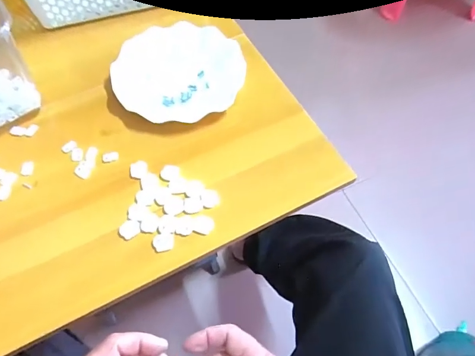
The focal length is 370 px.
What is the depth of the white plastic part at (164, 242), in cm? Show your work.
Opposite edges: (152, 242), (174, 242)
True span: about 2.5 cm
Span in pixels = 174 - 152 = 22 px
Distance from the camera = focal length * true span / span in pixels = 370 * 2.5 / 22 = 42.0 cm
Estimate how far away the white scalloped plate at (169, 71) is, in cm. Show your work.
Opposite edges: (109, 71), (246, 71)
True span: about 19.8 cm
Span in pixels = 246 - 109 = 137 px
Distance from the camera = focal length * true span / span in pixels = 370 * 19.8 / 137 = 53.5 cm
